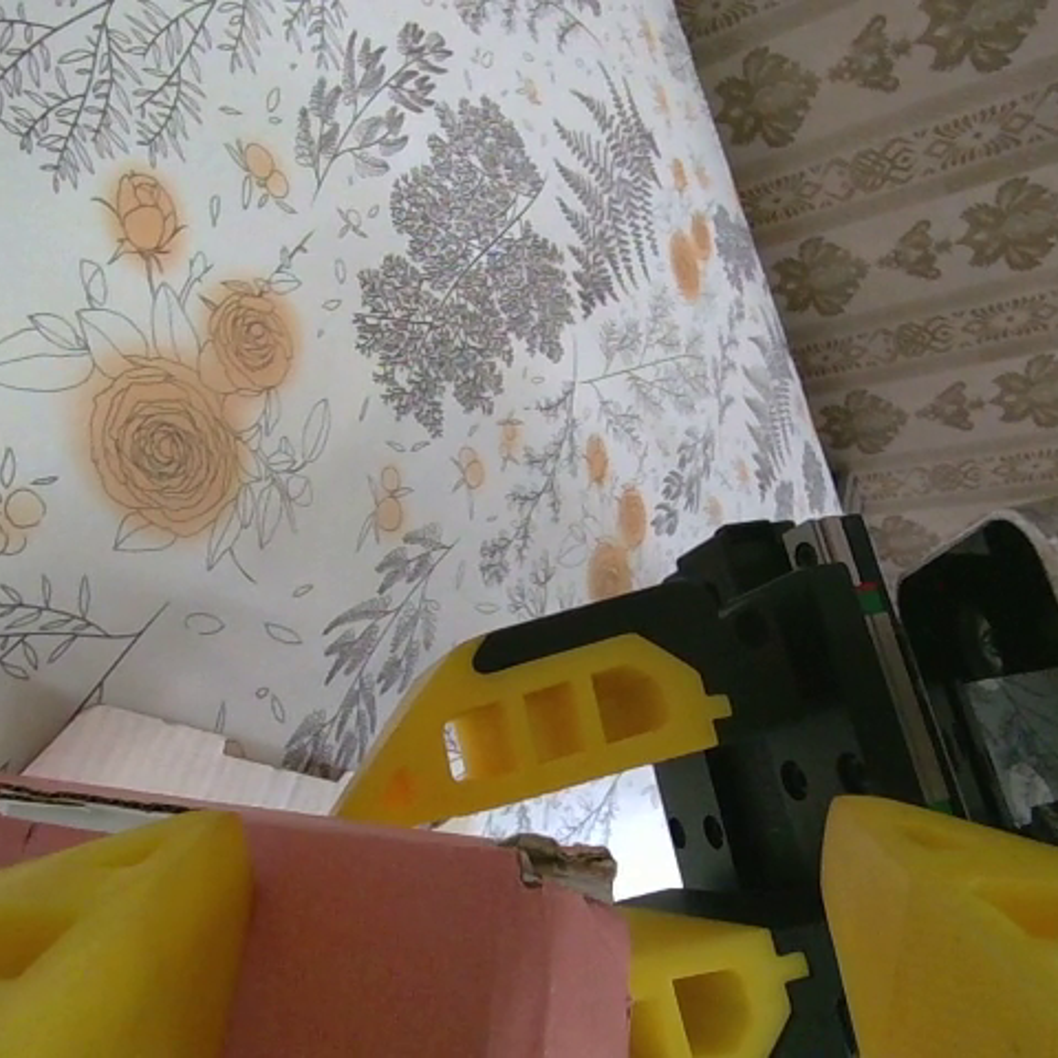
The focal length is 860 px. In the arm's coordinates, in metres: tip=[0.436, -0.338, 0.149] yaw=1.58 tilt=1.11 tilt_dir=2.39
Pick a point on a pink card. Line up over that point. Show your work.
Pink card: at (400, 951)
Going straight down, the gripper lands at: (531, 844)
Offset right in the image: about -0.011 m
Offset up in the image: about -0.010 m
Image right, in the arm's axes = (cos(yaw), sin(yaw)) = (cos(1.58), sin(1.58)) = (-0.009, 1.000)
Image up, in the arm's axes = (-sin(yaw), cos(yaw)) = (-1.000, -0.009)
Move = offset right * image right + offset up * image up = -0.011 * (-0.009, 1.000) + (-0.010) * (-1.000, -0.009) = (0.010, -0.011) m
New position = tip + move = (0.436, -0.338) + (0.010, -0.011) = (0.446, -0.349) m
Length of the move = sqrt(0.010^2 + (-0.011)^2) = 0.015 m
Lined up to begin with (within 0.02 m)? 0.015 < 0.02, so yes
